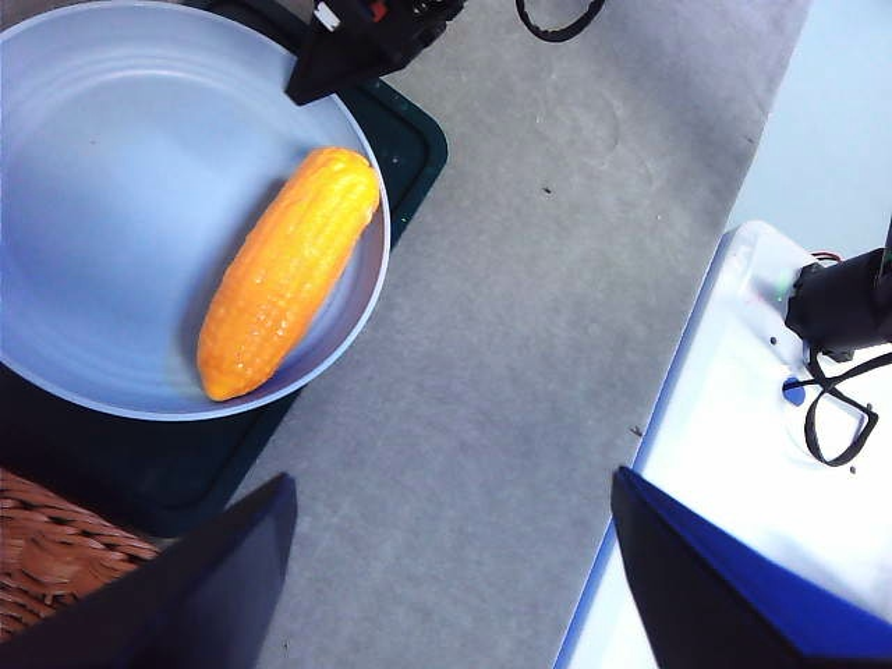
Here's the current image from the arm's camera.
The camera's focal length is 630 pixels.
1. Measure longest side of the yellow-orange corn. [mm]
Around 139 mm
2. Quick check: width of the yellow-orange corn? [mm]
Around 45 mm
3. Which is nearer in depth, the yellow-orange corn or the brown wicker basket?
The brown wicker basket
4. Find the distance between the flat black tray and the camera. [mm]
Around 295 mm
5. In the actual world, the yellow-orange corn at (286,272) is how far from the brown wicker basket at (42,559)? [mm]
Around 149 mm
